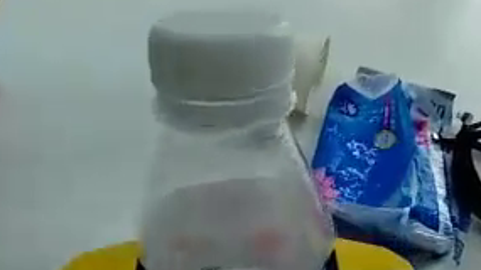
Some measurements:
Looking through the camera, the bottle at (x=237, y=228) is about 7.6 centimetres away.
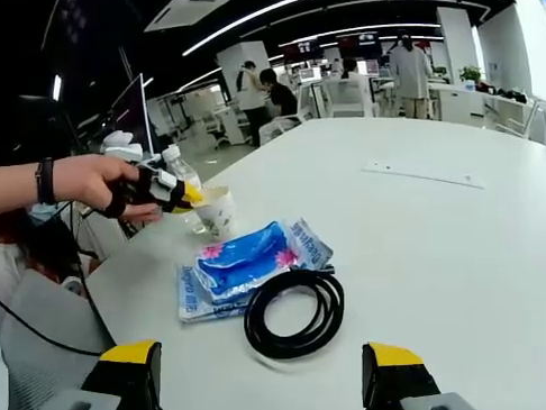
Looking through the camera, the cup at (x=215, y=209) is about 38.1 centimetres away.
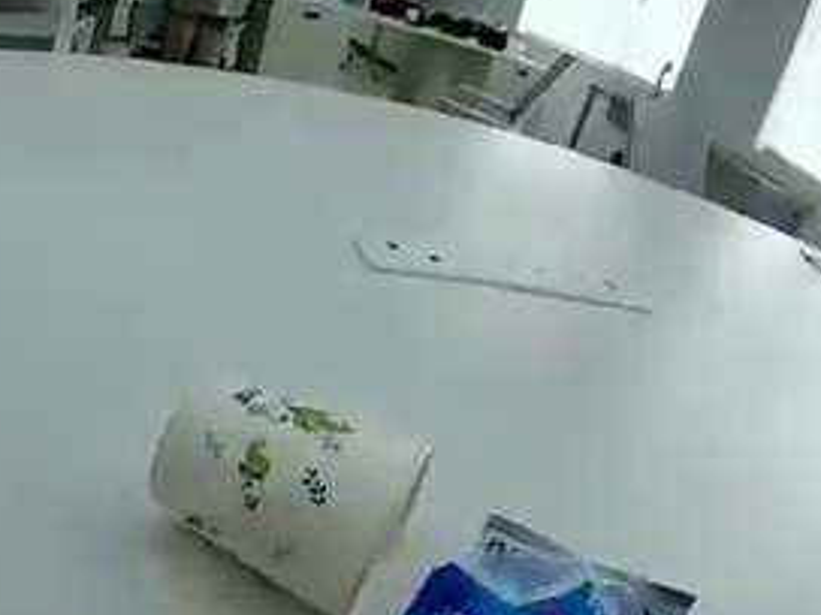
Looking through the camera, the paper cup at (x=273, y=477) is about 19.3 centimetres away.
